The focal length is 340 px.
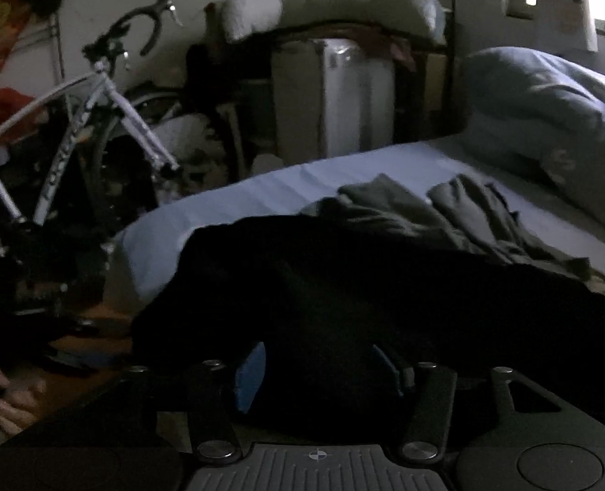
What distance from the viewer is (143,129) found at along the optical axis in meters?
1.04

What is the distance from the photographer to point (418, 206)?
1.550 feet

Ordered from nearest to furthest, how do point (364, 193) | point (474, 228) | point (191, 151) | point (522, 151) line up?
point (474, 228) < point (364, 193) < point (522, 151) < point (191, 151)

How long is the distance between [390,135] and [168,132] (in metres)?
0.83

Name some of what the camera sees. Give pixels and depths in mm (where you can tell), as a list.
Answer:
- rumpled duvet (599, 133)
- white bicycle (74, 134): 881 mm
- black garment (369, 290)
- grey garment (470, 221): 429 mm
- light blue sheet (249, 198): 644 mm

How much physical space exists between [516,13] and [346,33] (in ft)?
2.48

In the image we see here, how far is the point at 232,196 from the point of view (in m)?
0.66

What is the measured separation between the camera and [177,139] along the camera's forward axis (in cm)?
122.6

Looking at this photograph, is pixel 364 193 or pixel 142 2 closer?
pixel 364 193

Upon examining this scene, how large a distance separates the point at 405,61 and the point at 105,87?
999mm

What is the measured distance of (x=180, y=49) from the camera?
132.1 centimetres

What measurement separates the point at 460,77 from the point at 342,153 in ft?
2.03

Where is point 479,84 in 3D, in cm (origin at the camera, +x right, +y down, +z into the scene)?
(50.9, -47.9, 83.2)

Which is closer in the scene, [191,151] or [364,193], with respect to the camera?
[364,193]

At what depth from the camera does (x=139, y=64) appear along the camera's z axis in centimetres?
125.2

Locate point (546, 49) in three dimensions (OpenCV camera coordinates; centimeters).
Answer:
(84.1, -70.5, 82.9)

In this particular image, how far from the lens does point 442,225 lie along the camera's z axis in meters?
0.42

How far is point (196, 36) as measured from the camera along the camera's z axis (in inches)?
52.29
